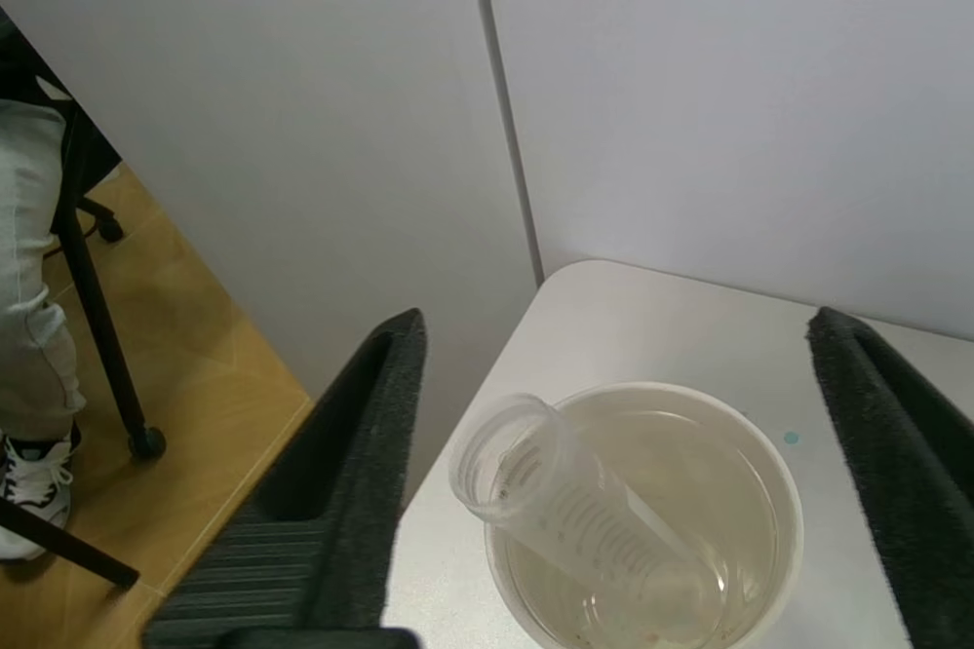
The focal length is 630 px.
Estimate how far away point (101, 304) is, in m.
1.109
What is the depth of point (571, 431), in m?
0.198
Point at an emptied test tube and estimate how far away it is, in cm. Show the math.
Pixel: (536, 485)
Opposite edges: (561, 570), (625, 483)
Size in pixels = √((625 − 561)² + (570 − 483)²) = 108 px
Actual size ≈ 3.2 cm
Distance from the camera = focal length × actual size / size in pixels = 630 × 3.2 / 108 = 18.7 cm
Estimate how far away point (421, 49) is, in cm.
32.1
